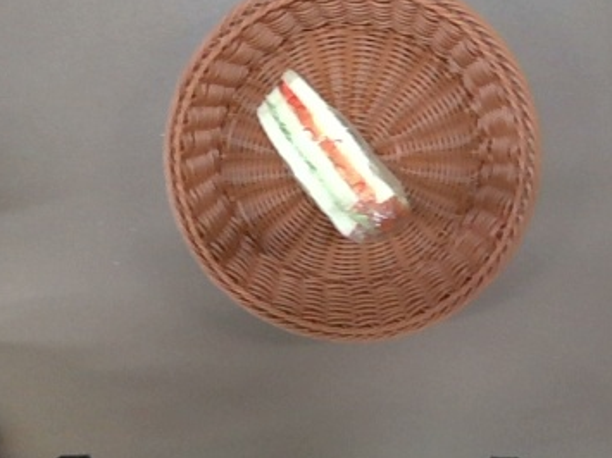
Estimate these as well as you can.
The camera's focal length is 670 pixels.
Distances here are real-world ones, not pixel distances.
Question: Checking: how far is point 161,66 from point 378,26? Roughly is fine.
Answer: 18 cm

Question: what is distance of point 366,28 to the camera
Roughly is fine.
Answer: 54 cm

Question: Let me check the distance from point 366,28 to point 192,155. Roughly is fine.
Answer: 17 cm

